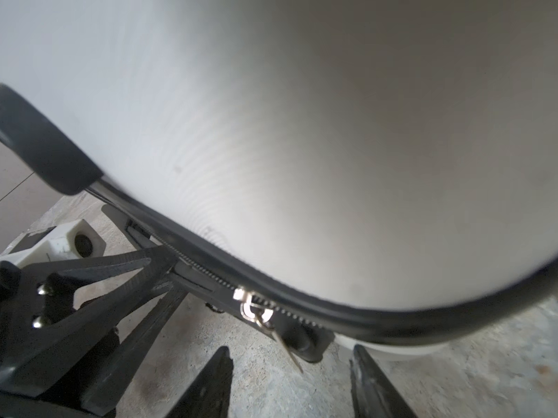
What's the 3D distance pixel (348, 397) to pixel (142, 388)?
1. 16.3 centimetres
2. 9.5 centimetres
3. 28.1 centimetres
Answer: 1
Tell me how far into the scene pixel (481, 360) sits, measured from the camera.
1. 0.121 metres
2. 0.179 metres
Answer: 1
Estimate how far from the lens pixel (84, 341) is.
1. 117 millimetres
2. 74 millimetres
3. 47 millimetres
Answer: 1
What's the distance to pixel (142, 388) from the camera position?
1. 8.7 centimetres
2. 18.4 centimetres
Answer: 2
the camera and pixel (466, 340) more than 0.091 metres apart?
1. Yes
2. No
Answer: 1
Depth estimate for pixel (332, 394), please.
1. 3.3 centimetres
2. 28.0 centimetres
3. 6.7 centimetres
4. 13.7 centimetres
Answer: 4
